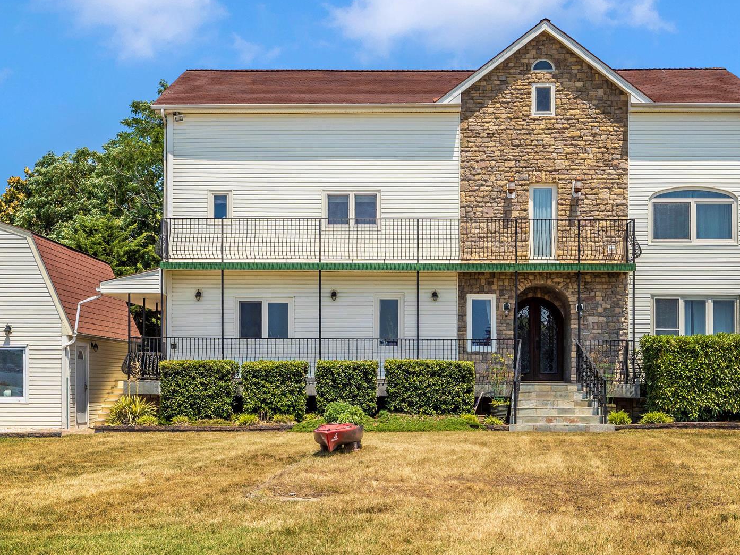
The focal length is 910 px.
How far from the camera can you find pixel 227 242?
23036mm

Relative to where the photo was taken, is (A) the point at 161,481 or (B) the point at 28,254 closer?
(A) the point at 161,481

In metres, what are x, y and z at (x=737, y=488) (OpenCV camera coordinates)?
(4.75, 2.74, 11.99)

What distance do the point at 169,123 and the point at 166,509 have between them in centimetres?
1462

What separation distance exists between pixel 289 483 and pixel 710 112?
1640cm

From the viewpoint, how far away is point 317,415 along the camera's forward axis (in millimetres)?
20872

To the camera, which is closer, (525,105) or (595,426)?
(595,426)

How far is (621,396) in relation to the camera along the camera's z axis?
21.5 meters

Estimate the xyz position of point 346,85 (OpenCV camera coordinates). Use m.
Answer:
(-0.67, -5.45, 25.68)

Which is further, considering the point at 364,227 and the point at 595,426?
the point at 364,227

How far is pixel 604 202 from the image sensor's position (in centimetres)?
2335

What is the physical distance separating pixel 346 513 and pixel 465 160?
14.5m

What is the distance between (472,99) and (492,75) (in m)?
0.80

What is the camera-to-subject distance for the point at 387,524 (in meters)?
9.87

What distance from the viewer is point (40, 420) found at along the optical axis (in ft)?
71.6

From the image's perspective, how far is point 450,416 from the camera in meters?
20.7

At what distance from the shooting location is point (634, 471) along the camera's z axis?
13553 mm

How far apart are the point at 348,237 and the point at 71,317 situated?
719cm

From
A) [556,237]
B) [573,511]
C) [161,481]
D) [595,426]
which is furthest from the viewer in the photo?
[556,237]

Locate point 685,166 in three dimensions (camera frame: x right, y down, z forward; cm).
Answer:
(806, -284, 2349)

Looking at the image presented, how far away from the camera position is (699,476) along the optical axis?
13.0 metres

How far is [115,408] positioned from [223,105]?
8040mm

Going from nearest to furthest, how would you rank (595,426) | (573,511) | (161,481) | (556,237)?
(573,511)
(161,481)
(595,426)
(556,237)
